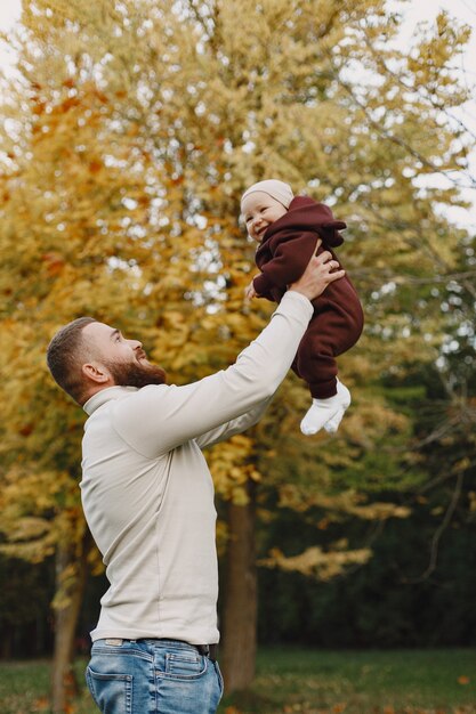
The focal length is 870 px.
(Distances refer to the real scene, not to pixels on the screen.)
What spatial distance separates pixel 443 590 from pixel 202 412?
2475 cm

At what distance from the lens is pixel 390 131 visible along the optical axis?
7.56 metres

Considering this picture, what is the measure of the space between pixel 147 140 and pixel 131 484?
7339mm

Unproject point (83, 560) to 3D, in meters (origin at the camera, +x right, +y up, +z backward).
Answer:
(-1.82, -2.40, -10.22)

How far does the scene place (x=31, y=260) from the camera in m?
8.23

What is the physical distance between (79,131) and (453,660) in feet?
55.6

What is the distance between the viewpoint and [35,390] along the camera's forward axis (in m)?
7.41

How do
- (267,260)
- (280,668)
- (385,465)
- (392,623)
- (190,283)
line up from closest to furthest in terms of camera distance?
(267,260) → (190,283) → (385,465) → (280,668) → (392,623)

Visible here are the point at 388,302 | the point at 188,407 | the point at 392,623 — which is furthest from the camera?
the point at 392,623

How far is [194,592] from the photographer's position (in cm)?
227

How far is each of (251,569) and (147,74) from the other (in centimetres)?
667

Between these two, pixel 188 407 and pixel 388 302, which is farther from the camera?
pixel 388 302

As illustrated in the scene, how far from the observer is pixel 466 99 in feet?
16.2

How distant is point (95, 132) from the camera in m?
8.51

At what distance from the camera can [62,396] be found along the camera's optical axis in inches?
295

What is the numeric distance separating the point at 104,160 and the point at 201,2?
69.7 inches

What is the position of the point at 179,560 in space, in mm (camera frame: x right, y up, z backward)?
(-153, -536, -2279)

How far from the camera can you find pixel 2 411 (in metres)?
7.89

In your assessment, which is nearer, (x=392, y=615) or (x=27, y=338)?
(x=27, y=338)

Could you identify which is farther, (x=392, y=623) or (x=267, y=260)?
(x=392, y=623)

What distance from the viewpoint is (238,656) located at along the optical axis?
11.5 m

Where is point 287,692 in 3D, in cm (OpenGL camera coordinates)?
(81, -553, -1425)

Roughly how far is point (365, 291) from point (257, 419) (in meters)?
6.94
